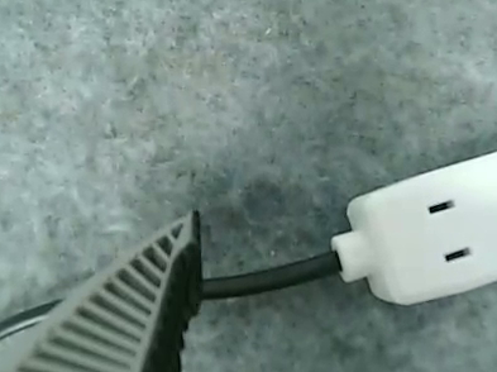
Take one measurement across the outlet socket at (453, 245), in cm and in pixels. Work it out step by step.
Real size: about 3.0 cm
Opposite edges: (429, 172), (468, 290)
Apparent size = sqrt((468 - 429)^2 + (290 - 172)^2) = 124 px
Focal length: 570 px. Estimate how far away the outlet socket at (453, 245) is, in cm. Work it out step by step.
Depth = focal length * real size / apparent size = 570 * 3.0 / 124 = 13.8 cm
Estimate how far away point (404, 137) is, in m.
0.162
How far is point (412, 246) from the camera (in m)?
0.138
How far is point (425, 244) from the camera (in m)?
0.138
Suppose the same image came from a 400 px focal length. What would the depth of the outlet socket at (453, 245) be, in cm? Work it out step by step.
Depth = focal length * real size / apparent size = 400 * 3.0 / 124 = 9.7 cm
